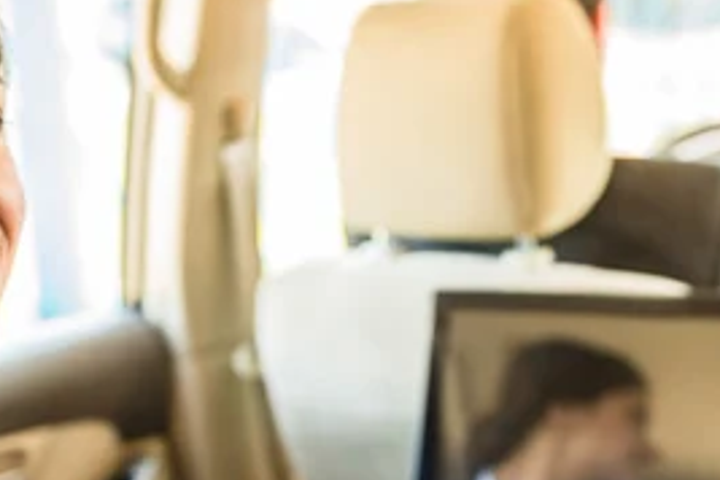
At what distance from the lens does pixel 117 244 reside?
264cm

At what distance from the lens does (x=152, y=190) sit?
8.52 feet

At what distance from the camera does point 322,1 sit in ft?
9.44

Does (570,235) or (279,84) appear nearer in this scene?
(570,235)

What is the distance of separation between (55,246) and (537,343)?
1.16m

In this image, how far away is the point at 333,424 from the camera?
2061mm

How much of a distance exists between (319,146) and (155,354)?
677mm

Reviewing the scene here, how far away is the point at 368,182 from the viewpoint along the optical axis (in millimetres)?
2016

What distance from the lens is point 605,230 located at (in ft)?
7.10

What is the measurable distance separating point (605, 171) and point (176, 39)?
0.89 meters

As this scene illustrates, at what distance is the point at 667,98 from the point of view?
4.49 meters

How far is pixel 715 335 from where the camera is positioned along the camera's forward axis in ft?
5.03

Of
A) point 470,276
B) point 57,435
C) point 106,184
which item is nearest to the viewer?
point 470,276

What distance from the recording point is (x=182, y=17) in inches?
99.4

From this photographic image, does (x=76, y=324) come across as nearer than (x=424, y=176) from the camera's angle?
No

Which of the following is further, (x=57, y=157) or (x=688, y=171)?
(x=57, y=157)

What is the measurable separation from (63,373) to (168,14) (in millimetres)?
660

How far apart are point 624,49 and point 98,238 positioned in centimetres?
224

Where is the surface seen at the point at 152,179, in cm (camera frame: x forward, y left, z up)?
(260, 36, 11)

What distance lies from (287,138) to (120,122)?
372mm

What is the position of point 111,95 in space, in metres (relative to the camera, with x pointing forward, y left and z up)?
(2.63, 0.44, 0.25)

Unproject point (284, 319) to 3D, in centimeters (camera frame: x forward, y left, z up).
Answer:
(205, 11, -11)

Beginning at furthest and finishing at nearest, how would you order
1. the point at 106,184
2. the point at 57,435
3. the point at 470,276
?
the point at 106,184, the point at 57,435, the point at 470,276
